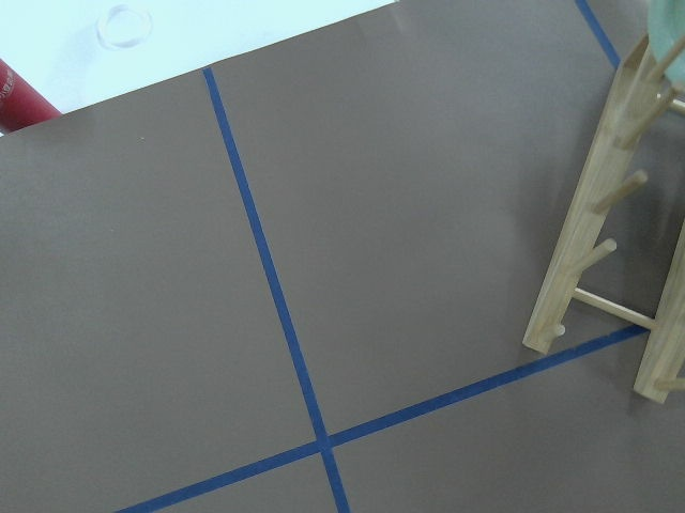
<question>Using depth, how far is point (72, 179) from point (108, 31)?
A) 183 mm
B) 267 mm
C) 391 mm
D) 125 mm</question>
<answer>B</answer>
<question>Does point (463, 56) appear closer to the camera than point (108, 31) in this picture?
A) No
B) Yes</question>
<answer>B</answer>
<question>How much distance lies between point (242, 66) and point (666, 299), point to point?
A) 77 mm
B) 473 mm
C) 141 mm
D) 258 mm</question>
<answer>B</answer>
